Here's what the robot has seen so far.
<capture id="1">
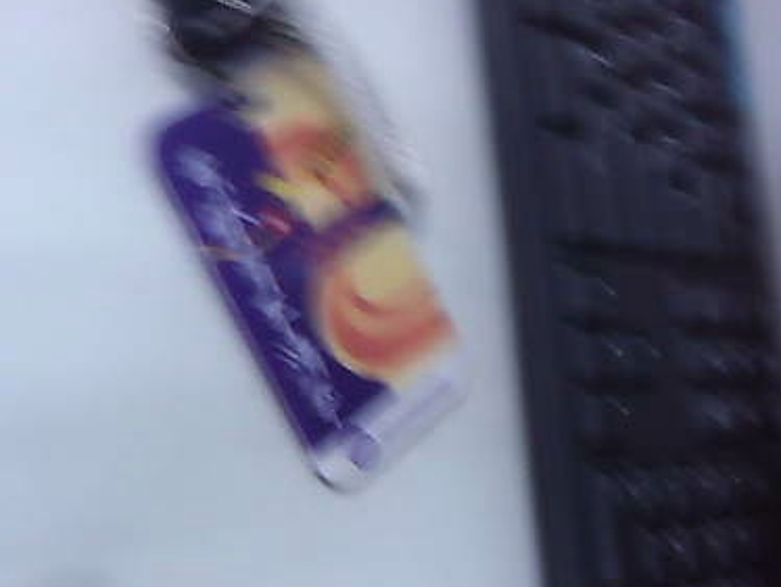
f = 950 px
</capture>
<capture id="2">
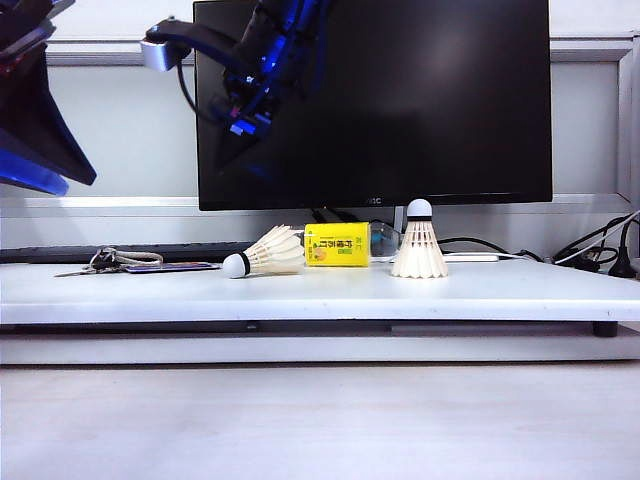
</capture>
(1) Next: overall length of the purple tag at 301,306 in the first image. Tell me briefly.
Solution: I'd guess 10.7 cm.
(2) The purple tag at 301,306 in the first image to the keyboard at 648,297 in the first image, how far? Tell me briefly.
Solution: 12.7 cm or so.
